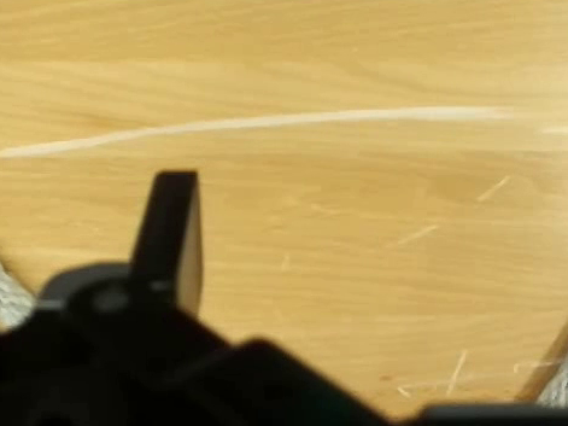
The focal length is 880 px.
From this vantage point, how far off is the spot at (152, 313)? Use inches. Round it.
Its depth is about 4 inches.

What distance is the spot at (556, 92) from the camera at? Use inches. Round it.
It's roughly 16 inches from the lens.

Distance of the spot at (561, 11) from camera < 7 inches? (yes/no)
no

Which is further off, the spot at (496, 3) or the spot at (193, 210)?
I'd go with the spot at (496, 3).

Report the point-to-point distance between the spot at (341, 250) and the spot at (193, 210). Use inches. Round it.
About 11 inches.

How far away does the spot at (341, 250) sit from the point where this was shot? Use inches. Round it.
It's 17 inches away.

